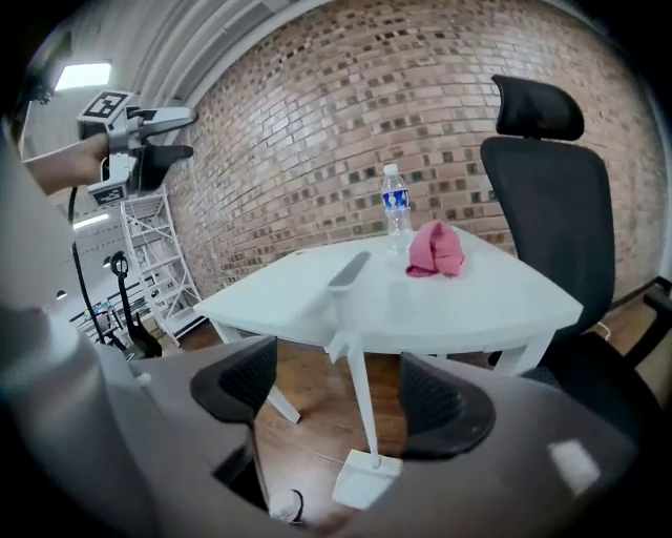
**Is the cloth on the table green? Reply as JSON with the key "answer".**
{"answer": "no"}

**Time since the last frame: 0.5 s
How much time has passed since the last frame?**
0.5 s have passed since the last frame.

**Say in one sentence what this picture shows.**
It is a wide-angle view over a gripper, looking at a white table with a bottle and a pink cloth in a room with a brick wall.

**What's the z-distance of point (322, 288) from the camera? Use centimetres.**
about 31.5 centimeters

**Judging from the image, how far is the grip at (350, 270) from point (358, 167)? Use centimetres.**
about 62.2 centimeters

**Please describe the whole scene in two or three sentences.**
A white table stands in front of a brick wall, with a clear plastic bottle and a crumpled pink cloth on it. A black office chair is on the right, and a hand with a gripper-like device is raised on the left. Two dark gripper fingers reach in from the bottom of the view.

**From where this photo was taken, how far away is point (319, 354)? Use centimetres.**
about 102.9 centimeters

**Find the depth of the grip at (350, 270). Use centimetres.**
about 17.1 centimeters

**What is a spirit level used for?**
A spirit level is used to check whether a surface is level or upright.

